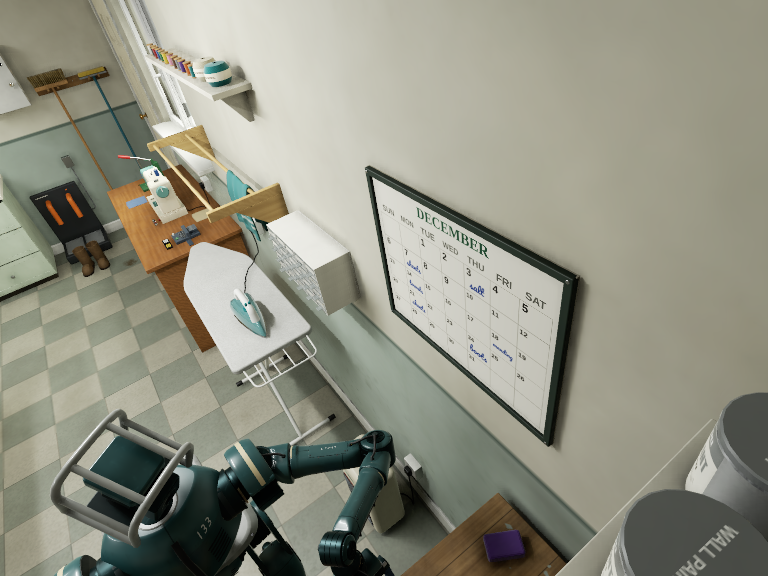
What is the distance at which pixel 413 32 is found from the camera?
77.9 cm

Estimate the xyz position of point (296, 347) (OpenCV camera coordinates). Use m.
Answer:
(-0.601, 0.409, 3.210)

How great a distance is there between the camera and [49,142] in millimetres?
4248

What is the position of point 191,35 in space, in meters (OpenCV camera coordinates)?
(-0.776, -1.018, 1.882)

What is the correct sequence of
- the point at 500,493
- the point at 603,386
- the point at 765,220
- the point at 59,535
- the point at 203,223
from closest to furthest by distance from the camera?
the point at 765,220
the point at 603,386
the point at 500,493
the point at 59,535
the point at 203,223

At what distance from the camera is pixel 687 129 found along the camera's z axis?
19.50 inches

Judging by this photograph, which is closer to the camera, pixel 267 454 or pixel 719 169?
pixel 719 169

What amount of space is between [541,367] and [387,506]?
56.96 inches

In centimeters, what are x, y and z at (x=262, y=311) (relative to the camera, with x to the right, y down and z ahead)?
(-56.7, 11.0, 217.9)

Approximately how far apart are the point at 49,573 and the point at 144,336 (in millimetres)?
1631

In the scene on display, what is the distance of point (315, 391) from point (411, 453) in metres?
0.966

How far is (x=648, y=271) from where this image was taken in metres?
0.618

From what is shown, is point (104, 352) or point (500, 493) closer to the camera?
point (500, 493)

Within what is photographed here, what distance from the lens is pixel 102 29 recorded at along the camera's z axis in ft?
13.106

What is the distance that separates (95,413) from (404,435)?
2184 mm

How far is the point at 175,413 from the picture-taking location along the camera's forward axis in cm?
292.3

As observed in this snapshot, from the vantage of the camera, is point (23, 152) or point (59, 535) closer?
point (59, 535)

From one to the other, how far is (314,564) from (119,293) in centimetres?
297.6

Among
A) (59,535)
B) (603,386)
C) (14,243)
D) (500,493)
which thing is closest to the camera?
(603,386)

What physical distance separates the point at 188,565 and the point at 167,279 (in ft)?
7.166

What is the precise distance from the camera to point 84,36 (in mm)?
4040

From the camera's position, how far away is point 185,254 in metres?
2.871

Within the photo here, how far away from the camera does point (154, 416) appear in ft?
9.610
